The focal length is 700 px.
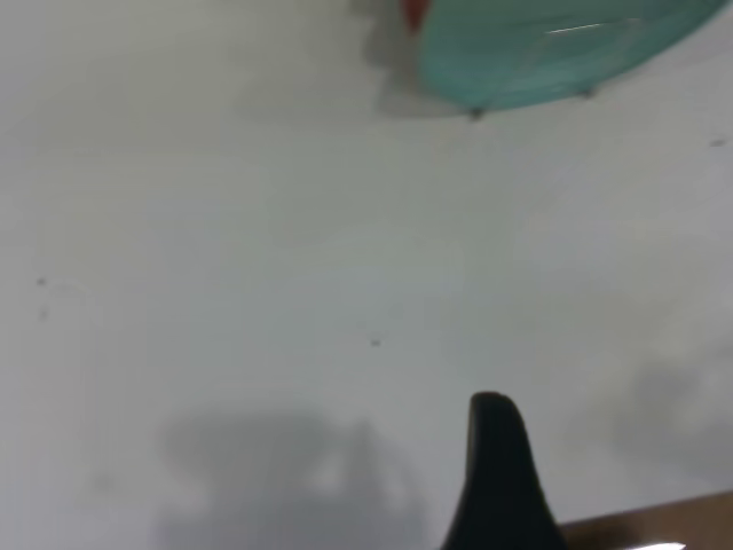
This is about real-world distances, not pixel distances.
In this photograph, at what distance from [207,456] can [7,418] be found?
0.400 ft

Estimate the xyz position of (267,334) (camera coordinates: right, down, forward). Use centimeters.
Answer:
(-6.9, 3.3, 45.1)

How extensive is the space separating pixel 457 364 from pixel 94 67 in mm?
312

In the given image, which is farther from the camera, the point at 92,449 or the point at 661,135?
the point at 661,135

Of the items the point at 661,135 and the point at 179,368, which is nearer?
the point at 179,368

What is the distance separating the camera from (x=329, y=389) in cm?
44.8

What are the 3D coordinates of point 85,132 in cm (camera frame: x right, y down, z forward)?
(-19.0, -9.9, 46.4)

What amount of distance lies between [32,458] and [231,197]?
0.20 meters

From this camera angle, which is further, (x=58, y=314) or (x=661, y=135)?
(x=661, y=135)

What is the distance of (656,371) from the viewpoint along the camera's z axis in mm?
472

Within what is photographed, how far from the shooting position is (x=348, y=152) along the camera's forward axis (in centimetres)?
47.9

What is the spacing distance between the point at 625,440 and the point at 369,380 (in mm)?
172

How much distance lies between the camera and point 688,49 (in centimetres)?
51.8

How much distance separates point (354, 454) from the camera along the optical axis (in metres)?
0.44

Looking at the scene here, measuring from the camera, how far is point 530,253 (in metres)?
0.48

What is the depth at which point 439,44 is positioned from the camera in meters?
0.40

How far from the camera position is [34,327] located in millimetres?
439

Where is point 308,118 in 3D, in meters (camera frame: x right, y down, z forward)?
(-0.045, -0.113, 0.481)

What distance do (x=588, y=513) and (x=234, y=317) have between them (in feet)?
0.85

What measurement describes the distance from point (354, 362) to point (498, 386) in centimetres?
9.6

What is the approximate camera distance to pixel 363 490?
1.439ft
